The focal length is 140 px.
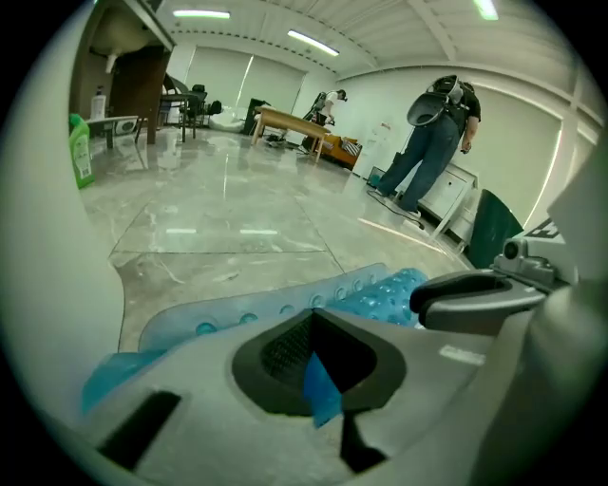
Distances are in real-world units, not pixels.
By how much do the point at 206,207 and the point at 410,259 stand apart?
60.8cm

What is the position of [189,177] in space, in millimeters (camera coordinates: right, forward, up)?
(-400, 353, 220)

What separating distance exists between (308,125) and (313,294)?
1948 millimetres

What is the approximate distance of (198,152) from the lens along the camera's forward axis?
0.60 metres

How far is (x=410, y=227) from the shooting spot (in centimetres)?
79.8

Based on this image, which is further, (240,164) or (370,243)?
(240,164)

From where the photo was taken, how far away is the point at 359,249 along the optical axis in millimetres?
362

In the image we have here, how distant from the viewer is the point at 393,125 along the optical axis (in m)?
2.01

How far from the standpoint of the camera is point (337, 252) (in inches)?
12.42

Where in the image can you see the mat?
(381, 291)

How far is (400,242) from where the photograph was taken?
0.52 metres

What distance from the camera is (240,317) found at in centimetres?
14.2

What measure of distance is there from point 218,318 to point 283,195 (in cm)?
41.7

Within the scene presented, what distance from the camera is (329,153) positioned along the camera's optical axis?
8.996 ft

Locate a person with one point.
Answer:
[433,133]

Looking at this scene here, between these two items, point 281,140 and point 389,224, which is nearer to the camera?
point 389,224

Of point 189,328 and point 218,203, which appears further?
point 218,203

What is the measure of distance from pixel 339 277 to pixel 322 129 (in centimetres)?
195.2

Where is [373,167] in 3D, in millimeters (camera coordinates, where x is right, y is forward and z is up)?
(852, 1807, 1103)
